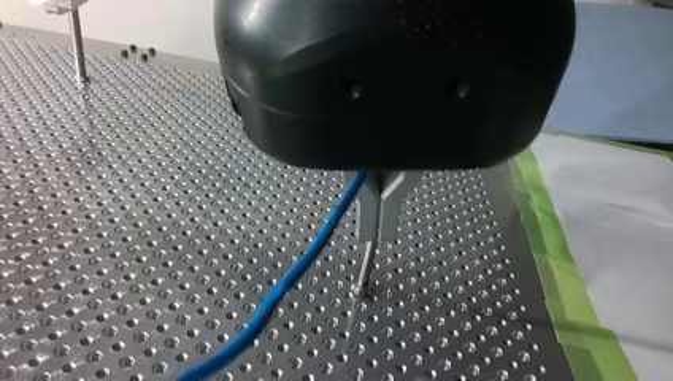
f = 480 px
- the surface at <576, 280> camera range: 44 centimetres.
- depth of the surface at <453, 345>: 35 centimetres.
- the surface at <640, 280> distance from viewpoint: 46 centimetres.
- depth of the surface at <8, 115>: 52 centimetres.
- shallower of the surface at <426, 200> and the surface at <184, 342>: The surface at <184, 342>.
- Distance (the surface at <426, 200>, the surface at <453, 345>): 19 centimetres.
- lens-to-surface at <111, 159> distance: 48 centimetres.
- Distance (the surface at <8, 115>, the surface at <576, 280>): 60 centimetres.
